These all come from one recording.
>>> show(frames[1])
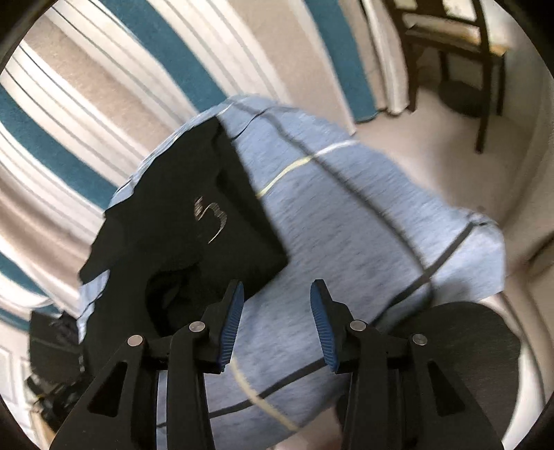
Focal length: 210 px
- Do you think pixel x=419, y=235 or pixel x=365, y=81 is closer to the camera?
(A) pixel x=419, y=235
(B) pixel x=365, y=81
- A
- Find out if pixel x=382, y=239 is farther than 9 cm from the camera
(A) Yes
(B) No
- A
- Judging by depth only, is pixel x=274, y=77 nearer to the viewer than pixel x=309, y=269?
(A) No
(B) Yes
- A
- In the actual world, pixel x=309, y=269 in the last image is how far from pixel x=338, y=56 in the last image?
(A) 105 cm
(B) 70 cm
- B
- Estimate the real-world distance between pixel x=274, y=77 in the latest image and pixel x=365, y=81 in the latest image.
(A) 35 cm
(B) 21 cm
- A
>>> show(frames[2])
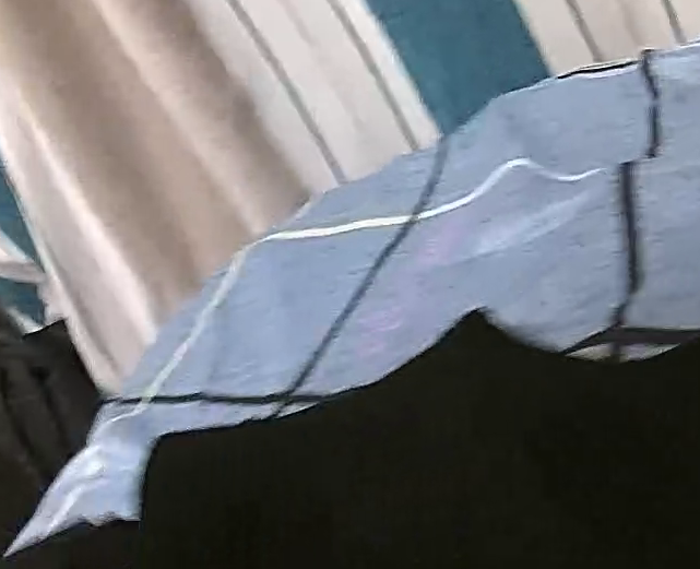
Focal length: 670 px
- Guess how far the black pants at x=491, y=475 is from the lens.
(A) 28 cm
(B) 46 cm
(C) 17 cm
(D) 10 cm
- C
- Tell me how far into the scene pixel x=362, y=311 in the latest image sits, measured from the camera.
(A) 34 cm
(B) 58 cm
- A
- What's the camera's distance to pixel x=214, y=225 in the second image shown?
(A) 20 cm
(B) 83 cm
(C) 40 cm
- B
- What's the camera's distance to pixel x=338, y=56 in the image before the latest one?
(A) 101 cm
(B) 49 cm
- B
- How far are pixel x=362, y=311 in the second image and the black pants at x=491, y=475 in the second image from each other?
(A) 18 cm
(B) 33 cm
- A
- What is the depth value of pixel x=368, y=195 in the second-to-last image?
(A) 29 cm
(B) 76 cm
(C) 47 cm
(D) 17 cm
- D
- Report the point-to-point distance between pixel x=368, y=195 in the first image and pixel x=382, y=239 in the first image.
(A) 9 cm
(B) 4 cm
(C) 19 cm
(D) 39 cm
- B
